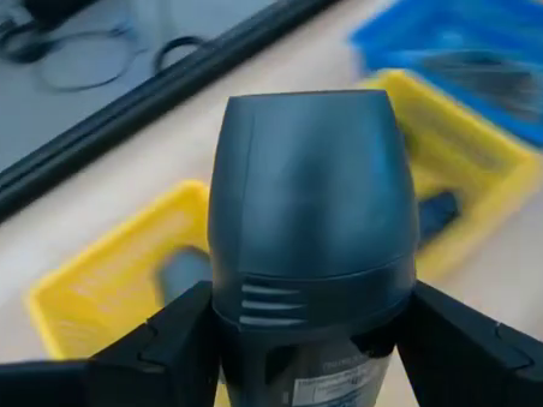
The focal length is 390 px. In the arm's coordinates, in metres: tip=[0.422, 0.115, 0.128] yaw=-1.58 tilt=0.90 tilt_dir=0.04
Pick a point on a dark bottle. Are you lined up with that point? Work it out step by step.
Dark bottle: at (314, 228)
Spot straight below the gripper: (309, 288)
Error right in the picture ≈ 0.001 m
Error up in the picture ≈ -0.005 m, after correcting for the viewing angle (in raw pixels, the point is above the landing spot)
Picture right, in the arm's axes = (cos(yaw), sin(yaw)) = (cos(-1.58), sin(-1.58)) = (-0.009, -1.000)
Picture up, in the arm's axes = (-sin(yaw), cos(yaw)) = (1.000, -0.009)
Move = error right × picture right + error up × picture up = 0.001 × (-0.009, -1.000) + (-0.005) × (1.000, -0.009) = (-0.005, -0.001) m
Goal = tip + move = (0.422, 0.115) + (-0.005, -0.001) = (0.417, 0.114) m
Length of the move = √((-0.005)² + (-0.001)²) = 0.005 m
Lined up (within 0.02 m)? 0.005 < 0.02, so yes
